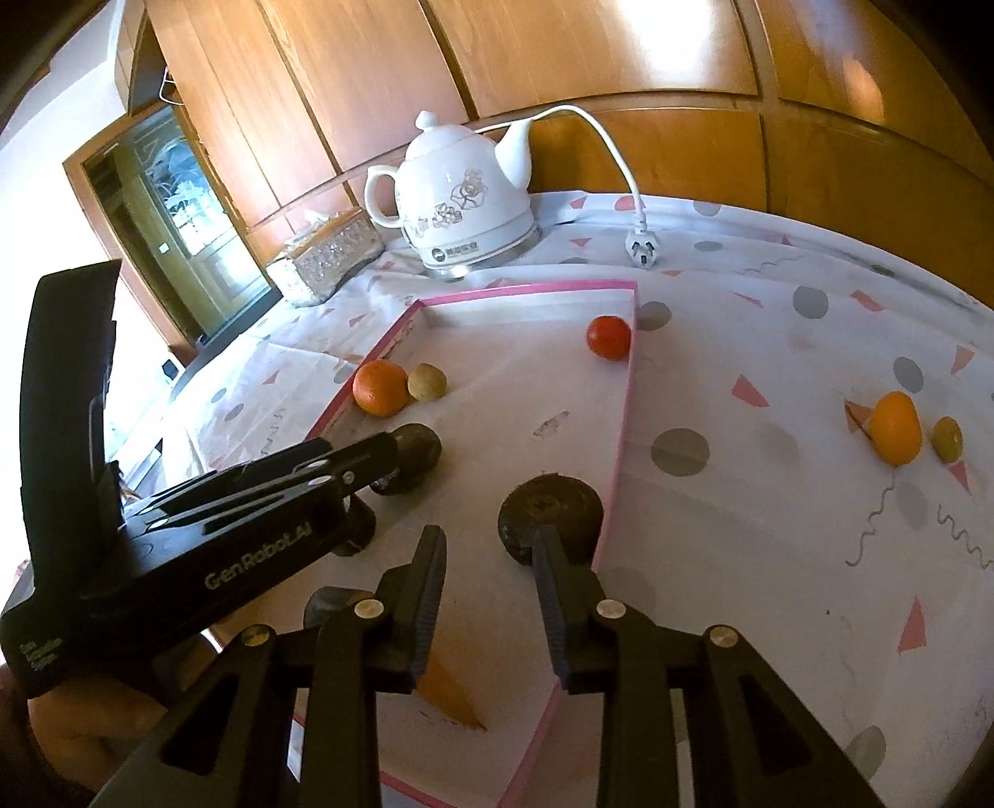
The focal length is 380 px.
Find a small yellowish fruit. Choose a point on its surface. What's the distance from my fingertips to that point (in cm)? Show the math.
Where the fingertips would meet: at (491, 539), depth ≈ 12.9 cm
Small yellowish fruit: at (426, 381), depth ≈ 23.8 cm
Ahead = object depth − fingertip depth = 23.8 − 12.9 = 10.9 cm
Right of the fingertips ≈ -4.0 cm
Down from the fingertips ≈ -6.9 cm
Straight-line distance = √(ahead² + right² + down²) = √(10.9² + (-4.0)² + (-6.9)²) = 13.5 cm
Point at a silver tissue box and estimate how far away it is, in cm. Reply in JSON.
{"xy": [327, 258], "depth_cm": 50.5}
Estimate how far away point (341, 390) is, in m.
0.250
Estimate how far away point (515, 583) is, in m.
0.154
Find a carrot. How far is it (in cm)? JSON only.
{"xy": [448, 687], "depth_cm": 12.7}
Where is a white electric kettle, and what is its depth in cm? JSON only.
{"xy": [463, 199], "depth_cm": 33.0}
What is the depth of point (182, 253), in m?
2.548
